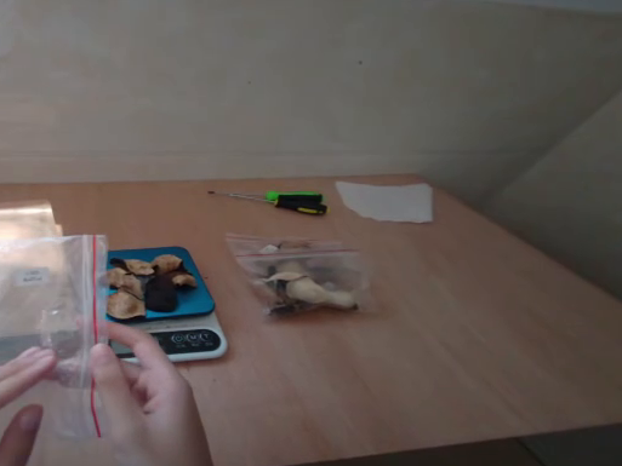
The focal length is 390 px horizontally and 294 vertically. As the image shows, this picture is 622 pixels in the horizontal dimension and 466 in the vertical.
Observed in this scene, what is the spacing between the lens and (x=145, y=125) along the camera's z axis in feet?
1.736

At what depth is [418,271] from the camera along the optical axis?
0.626 m

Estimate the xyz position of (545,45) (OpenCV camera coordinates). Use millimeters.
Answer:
(337, -395, 800)

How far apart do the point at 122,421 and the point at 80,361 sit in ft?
0.168

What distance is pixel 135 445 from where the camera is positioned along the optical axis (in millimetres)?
182

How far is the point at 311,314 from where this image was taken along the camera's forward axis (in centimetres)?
48.9

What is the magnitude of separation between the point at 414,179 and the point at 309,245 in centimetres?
39.1

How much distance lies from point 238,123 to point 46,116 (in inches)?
11.55

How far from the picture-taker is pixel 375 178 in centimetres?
84.2

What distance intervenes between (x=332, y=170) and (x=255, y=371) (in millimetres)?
512

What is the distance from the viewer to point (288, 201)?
0.677 m

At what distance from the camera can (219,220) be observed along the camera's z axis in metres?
0.580

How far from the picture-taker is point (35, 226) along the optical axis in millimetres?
380

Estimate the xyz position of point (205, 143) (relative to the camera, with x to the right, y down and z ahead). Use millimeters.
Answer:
(-153, -192, 606)

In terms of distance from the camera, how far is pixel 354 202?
748 mm

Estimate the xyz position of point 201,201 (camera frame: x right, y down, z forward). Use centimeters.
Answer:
(-16.1, -6.5, 61.1)
